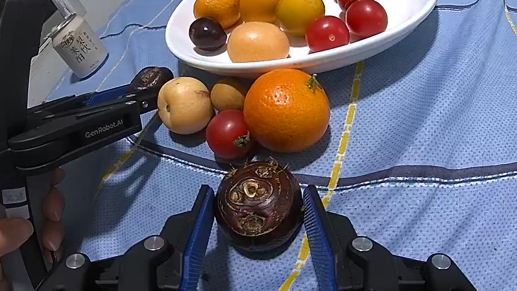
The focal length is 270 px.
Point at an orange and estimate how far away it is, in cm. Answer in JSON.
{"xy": [285, 108], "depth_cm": 12.8}
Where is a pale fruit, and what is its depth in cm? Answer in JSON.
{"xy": [185, 110], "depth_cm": 16.7}
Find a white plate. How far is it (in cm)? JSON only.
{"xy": [408, 6], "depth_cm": 18.1}
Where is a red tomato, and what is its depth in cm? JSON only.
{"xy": [366, 18], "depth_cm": 15.8}
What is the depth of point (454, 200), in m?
0.10
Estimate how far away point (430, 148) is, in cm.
11.9
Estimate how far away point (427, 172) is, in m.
0.11
